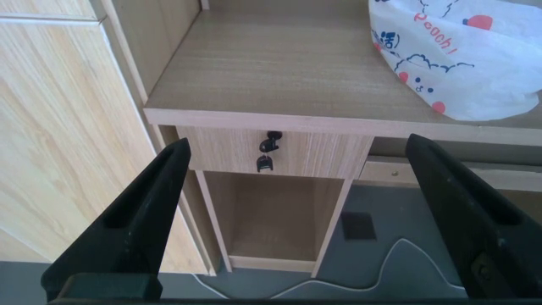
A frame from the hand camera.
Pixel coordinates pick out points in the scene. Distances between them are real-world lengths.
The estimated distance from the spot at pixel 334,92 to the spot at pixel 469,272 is 12.9 inches.
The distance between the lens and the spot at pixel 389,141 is 17.2 inches.
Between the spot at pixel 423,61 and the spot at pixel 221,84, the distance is 10.8 inches.
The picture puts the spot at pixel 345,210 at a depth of 40.8 inches.
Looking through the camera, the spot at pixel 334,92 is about 15.3 inches away.
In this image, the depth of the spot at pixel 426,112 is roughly 14.4 inches.
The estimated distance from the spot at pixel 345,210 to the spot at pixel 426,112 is 28.3 inches.
